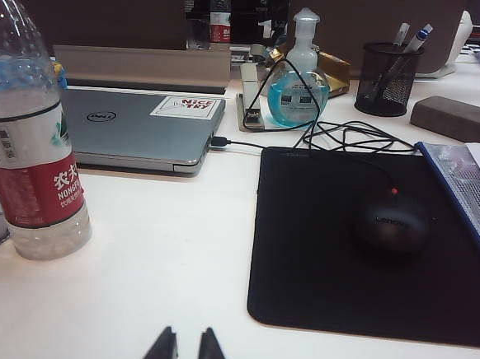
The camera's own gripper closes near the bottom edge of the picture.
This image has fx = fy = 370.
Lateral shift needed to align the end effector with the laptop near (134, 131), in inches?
5 inches left
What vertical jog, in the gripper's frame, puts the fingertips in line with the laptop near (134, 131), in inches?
4 inches down
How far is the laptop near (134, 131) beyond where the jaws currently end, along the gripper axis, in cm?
40 centimetres
